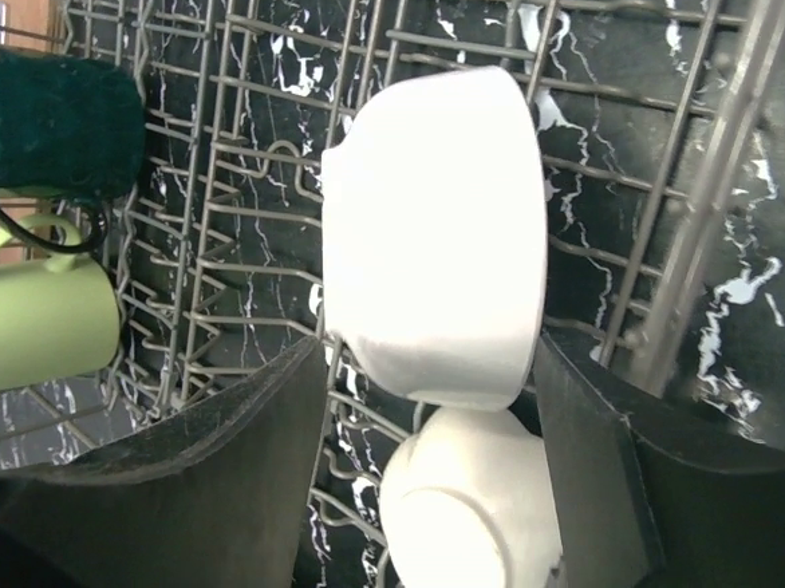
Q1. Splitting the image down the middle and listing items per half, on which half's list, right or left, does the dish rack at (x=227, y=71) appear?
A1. left

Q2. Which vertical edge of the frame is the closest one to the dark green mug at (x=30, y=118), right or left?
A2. left

